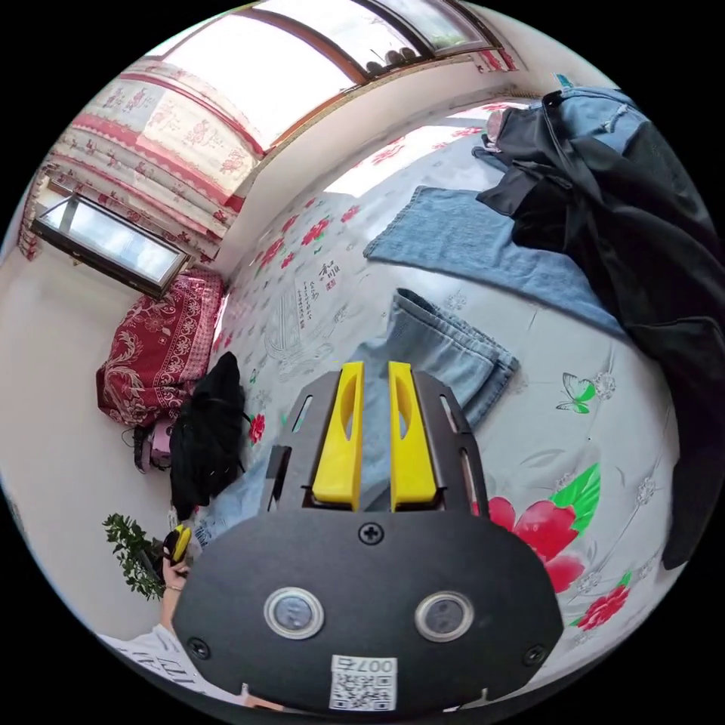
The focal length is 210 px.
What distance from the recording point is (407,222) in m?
0.48

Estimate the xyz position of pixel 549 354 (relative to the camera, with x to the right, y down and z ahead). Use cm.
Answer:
(26.2, -2.4, 23.2)

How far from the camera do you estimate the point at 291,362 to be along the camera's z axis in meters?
0.58

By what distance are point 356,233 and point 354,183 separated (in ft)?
1.77

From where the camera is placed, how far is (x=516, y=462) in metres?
0.22

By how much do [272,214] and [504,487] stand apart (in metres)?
1.93

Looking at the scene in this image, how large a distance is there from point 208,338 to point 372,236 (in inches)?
53.00

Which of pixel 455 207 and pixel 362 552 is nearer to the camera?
pixel 362 552

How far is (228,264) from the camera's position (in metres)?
1.46

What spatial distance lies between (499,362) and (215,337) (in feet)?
5.24

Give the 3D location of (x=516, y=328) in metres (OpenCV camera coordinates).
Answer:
(0.232, -0.065, 0.272)

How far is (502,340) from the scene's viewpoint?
0.923 ft

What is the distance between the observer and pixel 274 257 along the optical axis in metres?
1.05

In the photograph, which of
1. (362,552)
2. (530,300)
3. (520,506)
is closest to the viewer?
(362,552)

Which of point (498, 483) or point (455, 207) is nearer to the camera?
point (498, 483)

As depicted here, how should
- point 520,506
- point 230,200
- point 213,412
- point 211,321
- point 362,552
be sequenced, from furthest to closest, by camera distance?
point 211,321 > point 230,200 > point 213,412 > point 520,506 > point 362,552

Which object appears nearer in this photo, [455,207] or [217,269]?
[455,207]

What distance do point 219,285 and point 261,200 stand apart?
0.78m

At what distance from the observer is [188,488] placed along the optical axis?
1.772ft

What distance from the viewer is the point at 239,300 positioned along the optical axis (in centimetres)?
117.0

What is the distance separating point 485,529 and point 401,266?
0.50 metres

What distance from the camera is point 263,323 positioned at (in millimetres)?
803

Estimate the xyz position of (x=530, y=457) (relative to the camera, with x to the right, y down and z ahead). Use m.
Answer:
(0.214, 0.110, 0.211)
